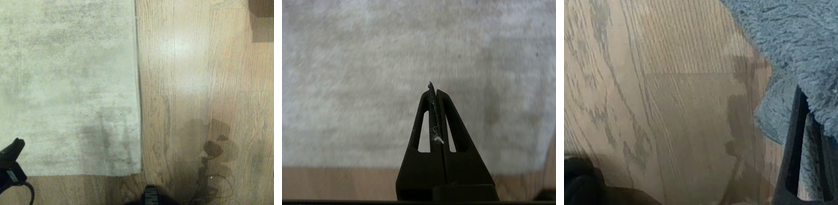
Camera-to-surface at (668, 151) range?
Around 569 mm.
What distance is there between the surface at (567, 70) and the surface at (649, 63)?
Around 108 mm.
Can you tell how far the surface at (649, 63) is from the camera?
Around 527 mm.
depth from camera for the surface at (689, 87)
Around 522 mm.
